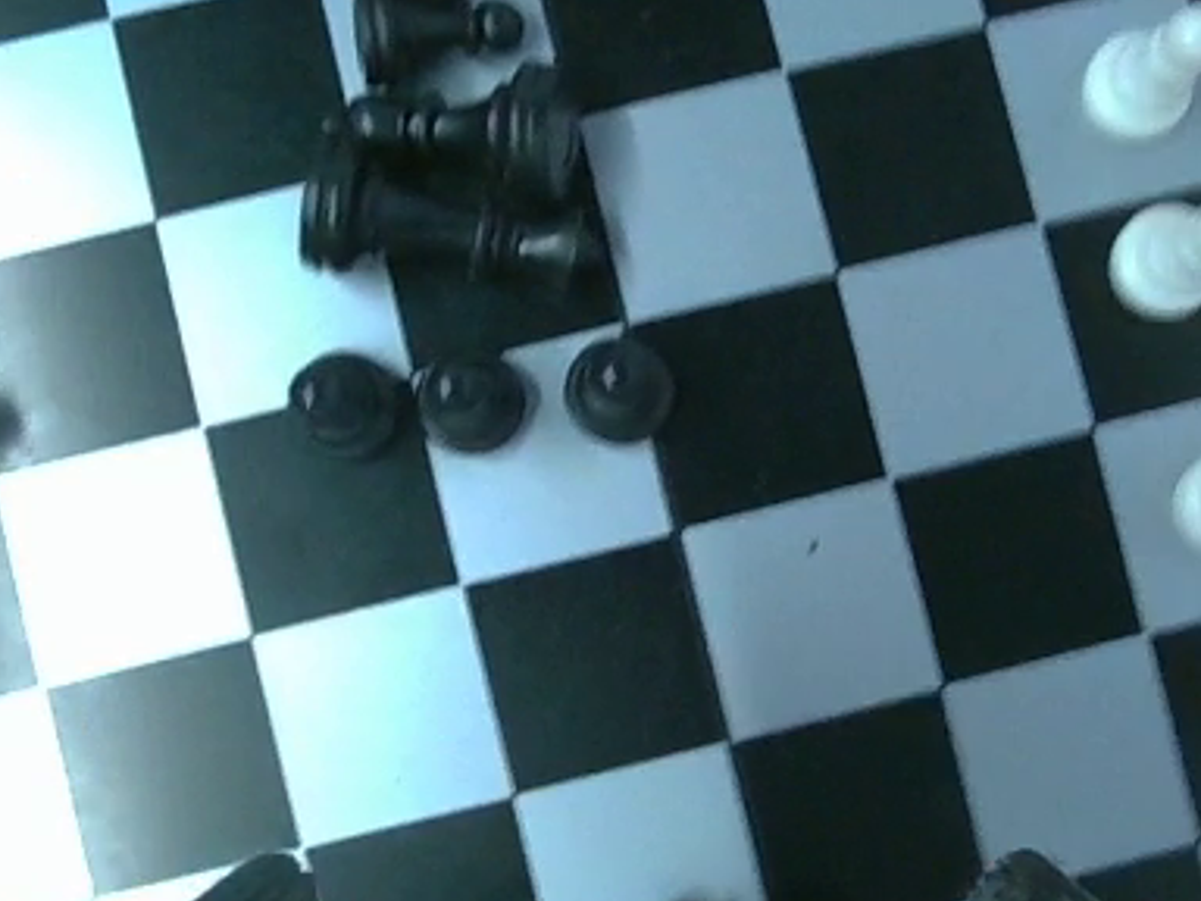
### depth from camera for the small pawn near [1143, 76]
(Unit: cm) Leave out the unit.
17.4

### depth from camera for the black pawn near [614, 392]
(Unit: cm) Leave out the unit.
17.1

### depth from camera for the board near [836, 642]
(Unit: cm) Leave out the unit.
17.9

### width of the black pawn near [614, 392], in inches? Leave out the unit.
0.6

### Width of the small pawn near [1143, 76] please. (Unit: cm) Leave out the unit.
1.4

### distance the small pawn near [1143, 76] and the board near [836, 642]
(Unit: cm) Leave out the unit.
9.2

